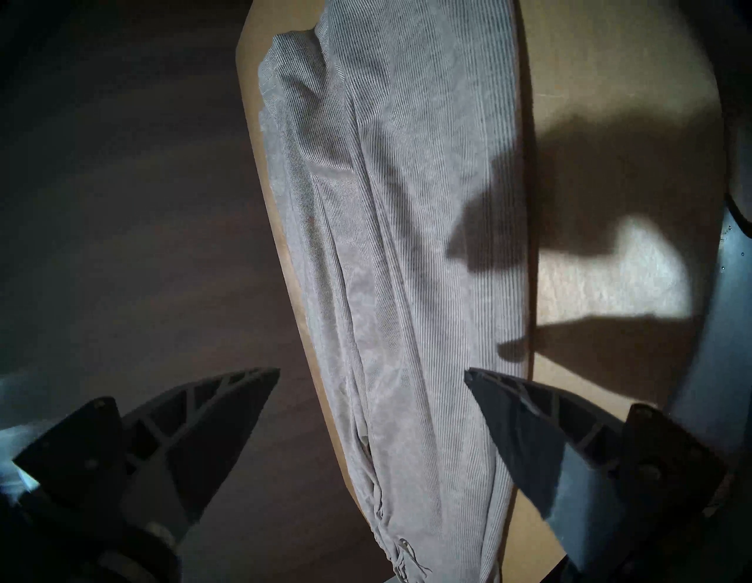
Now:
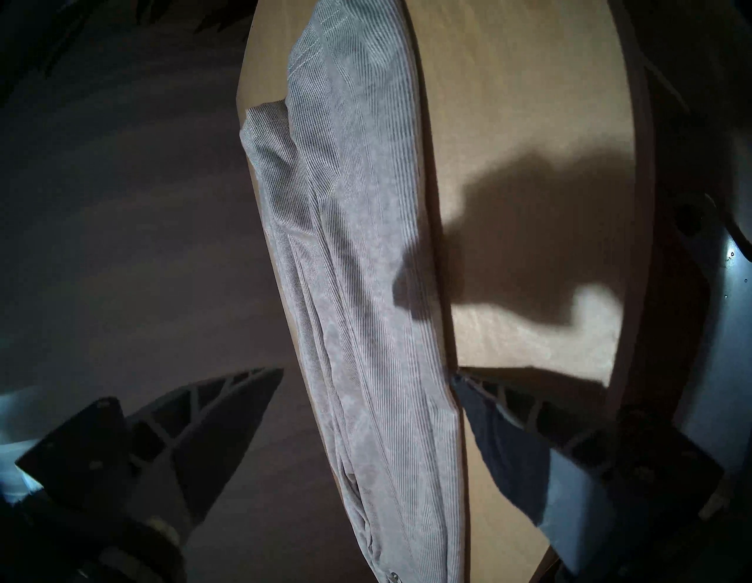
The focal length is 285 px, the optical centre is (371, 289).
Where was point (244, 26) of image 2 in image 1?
out of view
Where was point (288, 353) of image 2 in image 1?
[283, 325]
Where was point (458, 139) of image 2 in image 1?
[558, 38]
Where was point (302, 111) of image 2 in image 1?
[347, 28]
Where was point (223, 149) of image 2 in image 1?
[214, 111]
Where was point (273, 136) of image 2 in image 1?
[301, 64]
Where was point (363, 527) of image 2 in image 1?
[372, 492]
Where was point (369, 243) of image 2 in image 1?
[424, 165]
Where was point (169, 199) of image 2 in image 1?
[158, 165]
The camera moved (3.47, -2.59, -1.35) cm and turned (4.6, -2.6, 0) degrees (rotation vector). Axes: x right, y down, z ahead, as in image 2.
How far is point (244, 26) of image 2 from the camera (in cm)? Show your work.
In image 1: out of view, so can't triangulate
Depth by eye: about 80.7 cm
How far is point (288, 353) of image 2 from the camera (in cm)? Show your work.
In image 1: (283, 325)
Lens distortion: small
Without the rotation = (283, 325) rotated by (-4.6, 2.6, 0) degrees = (296, 348)
Shift in x = 296 - 288 = 8 px, too small to triangulate
Depth by eye: about 118.4 cm
